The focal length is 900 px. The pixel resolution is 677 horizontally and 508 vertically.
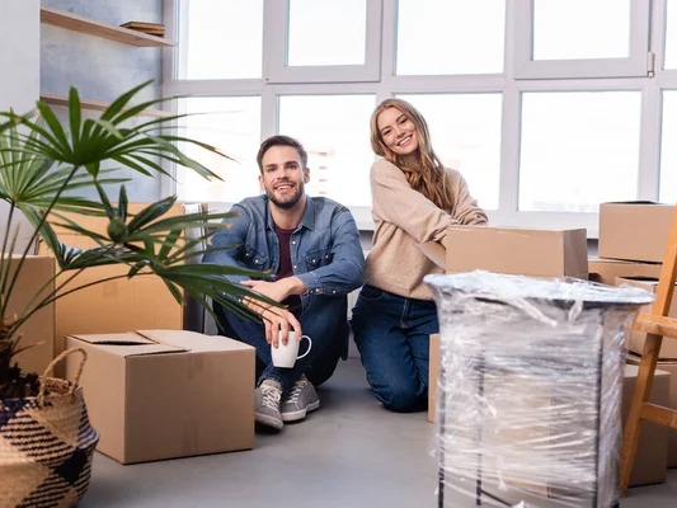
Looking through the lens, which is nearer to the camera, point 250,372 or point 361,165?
point 250,372

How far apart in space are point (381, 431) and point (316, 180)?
5.66 feet

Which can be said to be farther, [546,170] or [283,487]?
[546,170]

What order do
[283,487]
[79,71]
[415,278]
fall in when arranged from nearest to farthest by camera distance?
1. [283,487]
2. [415,278]
3. [79,71]

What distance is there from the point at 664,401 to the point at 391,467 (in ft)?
2.31

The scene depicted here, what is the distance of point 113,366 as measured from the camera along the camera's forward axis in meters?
2.26

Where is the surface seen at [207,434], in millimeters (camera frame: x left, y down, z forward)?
(343, 475, 2373)

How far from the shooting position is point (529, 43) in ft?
12.4

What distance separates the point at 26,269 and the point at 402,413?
1.28 metres

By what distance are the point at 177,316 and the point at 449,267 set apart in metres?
1.05

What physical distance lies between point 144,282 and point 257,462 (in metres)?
1.02

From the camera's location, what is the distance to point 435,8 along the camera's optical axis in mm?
3940

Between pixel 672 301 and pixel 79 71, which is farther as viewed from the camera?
pixel 79 71

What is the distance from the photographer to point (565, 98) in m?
3.81

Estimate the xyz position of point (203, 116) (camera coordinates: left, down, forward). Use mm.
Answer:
(645, -660, 4332)

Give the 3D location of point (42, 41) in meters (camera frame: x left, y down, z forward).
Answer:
(1.17, -0.84, 3.57)

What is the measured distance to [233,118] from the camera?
14.1 ft

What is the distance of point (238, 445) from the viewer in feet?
7.94

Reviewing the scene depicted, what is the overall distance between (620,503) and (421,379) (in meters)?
1.05

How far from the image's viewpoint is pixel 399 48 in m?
4.03

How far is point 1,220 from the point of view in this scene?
3034mm

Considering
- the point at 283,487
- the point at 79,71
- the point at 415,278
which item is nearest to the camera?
the point at 283,487

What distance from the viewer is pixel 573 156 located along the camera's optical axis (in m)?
3.79
